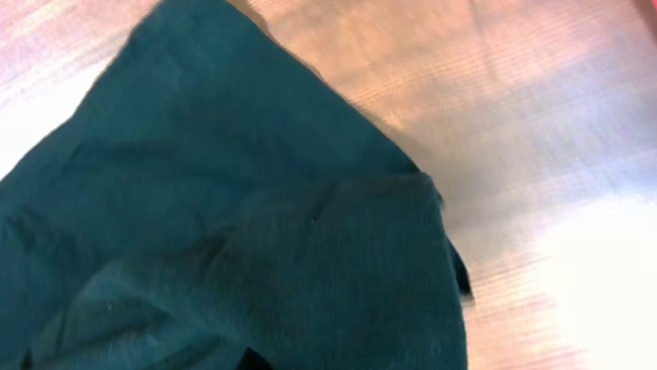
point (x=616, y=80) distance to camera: 272 millimeters
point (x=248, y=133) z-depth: 295 millimeters
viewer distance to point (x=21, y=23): 312 millimeters
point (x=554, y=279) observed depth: 292 millimeters
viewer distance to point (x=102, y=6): 303 millimeters
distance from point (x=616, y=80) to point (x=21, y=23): 477 millimeters
